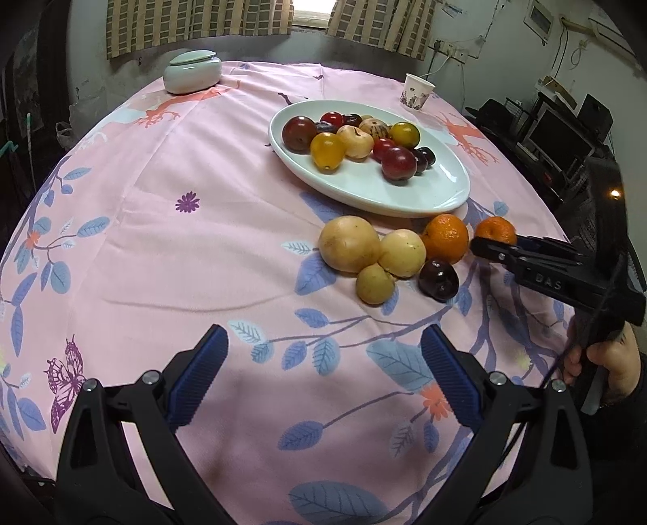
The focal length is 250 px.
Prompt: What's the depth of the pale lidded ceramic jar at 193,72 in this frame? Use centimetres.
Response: 35.3

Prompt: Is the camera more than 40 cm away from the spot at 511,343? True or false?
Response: False

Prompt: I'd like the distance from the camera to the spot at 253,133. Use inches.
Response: 11.5

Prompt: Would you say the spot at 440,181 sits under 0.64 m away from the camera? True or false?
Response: True

